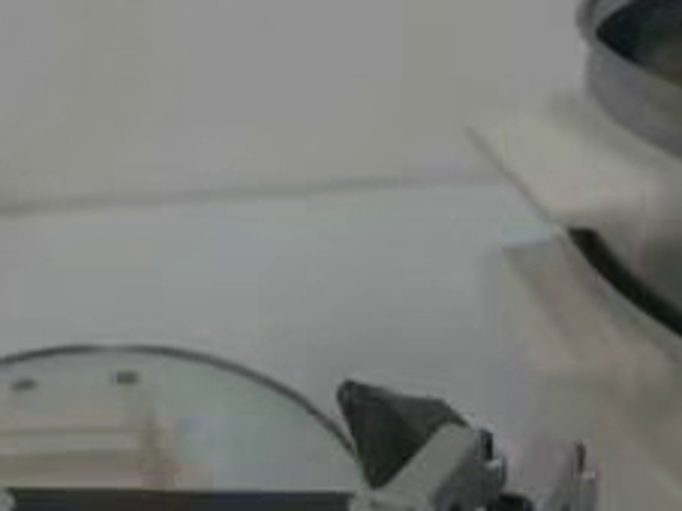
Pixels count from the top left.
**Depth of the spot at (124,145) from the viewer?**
About 0.712m.

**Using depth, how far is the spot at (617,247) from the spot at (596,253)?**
About 0.009m.

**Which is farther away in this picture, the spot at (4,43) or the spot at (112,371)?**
The spot at (4,43).

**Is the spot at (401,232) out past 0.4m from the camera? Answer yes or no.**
Yes.

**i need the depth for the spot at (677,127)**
About 0.306m.

